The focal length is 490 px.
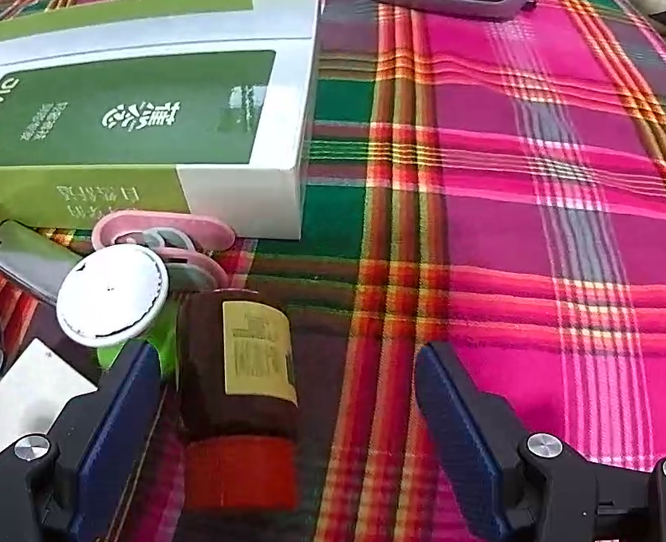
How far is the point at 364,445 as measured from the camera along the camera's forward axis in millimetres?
131

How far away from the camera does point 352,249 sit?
17.0 cm

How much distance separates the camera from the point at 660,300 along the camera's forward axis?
15.4cm

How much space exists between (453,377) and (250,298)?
54mm

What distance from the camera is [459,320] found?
0.503ft

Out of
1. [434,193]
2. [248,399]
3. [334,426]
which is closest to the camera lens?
[248,399]

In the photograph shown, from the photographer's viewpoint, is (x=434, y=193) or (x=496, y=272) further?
(x=434, y=193)

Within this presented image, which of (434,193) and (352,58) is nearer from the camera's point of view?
(434,193)

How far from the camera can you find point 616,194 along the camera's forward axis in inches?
7.21

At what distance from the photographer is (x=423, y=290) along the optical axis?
6.28 inches

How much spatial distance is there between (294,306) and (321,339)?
0.048ft

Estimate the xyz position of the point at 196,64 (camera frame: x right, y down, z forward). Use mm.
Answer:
(-72, -111, 240)

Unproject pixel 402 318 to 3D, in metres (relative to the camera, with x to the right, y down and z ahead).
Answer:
(0.022, 0.015, 0.154)

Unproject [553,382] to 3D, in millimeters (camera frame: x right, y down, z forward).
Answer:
(69, 35, 139)

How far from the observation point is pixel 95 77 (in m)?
0.24

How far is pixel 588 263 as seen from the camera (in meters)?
0.17

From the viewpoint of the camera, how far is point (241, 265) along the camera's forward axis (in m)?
0.17

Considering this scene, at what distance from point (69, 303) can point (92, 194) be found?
51 mm

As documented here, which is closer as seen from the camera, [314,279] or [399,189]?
[314,279]

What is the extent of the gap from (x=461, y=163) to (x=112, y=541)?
184 millimetres

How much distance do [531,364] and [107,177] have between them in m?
0.15

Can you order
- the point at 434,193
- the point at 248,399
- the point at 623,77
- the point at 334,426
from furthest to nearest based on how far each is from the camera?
1. the point at 623,77
2. the point at 434,193
3. the point at 334,426
4. the point at 248,399

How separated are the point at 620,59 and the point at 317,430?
28.7 cm
